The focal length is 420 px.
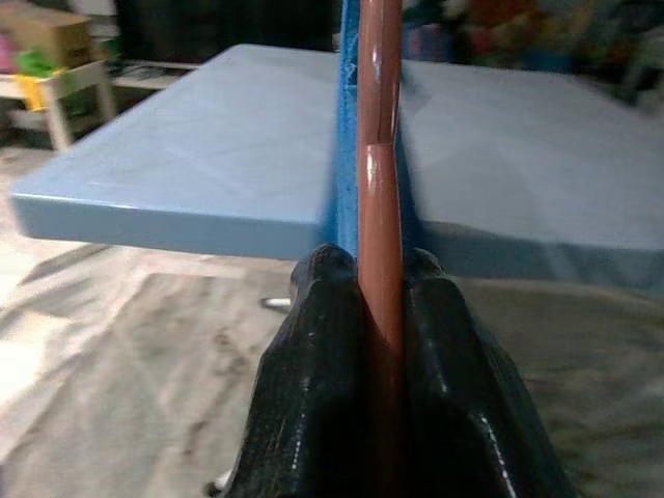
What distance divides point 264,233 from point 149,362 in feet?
2.912

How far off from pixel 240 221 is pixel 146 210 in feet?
0.259

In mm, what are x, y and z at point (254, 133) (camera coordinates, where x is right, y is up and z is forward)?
(-90, 132, 494)

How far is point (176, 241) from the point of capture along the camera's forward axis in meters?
0.361

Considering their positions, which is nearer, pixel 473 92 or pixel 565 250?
pixel 565 250

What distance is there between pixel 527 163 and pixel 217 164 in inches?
13.43

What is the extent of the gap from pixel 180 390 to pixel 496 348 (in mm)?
1077

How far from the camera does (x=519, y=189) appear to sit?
413mm

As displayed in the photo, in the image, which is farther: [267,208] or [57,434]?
[57,434]

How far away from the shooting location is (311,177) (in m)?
0.403

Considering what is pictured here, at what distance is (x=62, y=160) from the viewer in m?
0.407

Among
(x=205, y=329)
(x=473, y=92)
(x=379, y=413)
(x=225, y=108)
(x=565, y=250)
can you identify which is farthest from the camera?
(x=205, y=329)

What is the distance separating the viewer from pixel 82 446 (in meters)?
0.893

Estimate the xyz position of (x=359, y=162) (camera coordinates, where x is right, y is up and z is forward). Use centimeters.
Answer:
(0.6, 1.8, 8.9)

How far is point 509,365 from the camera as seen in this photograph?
64mm

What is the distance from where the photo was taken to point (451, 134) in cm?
53.8

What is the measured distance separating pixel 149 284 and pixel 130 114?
2.912 feet

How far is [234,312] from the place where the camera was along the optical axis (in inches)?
48.64

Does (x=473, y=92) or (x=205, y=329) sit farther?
(x=205, y=329)

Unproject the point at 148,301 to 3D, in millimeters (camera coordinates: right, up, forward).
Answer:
(-543, -166, 1249)

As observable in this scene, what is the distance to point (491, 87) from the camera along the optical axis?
0.885 m

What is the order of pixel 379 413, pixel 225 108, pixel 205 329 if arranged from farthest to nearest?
pixel 205 329 > pixel 225 108 > pixel 379 413

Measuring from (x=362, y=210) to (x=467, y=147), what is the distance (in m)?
0.459
